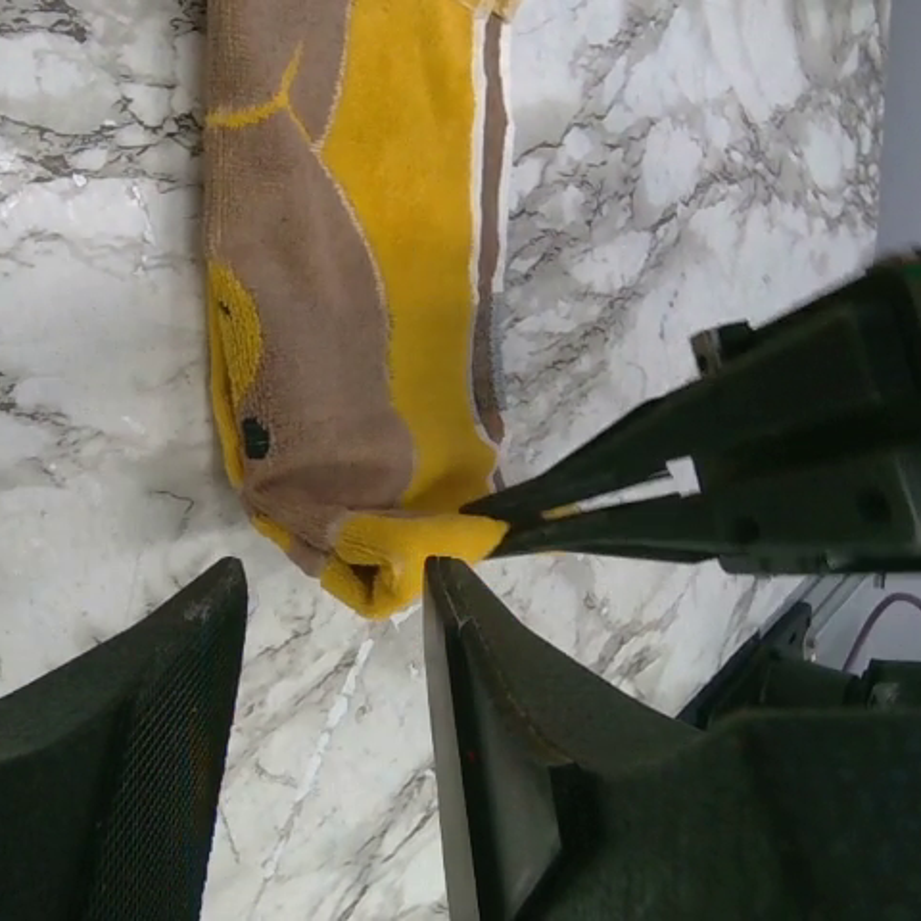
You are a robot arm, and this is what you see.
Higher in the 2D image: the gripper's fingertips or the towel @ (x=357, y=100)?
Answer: the towel @ (x=357, y=100)
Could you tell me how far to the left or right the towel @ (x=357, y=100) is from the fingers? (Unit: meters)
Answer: 0.004 to the right
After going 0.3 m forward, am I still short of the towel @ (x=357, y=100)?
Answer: no
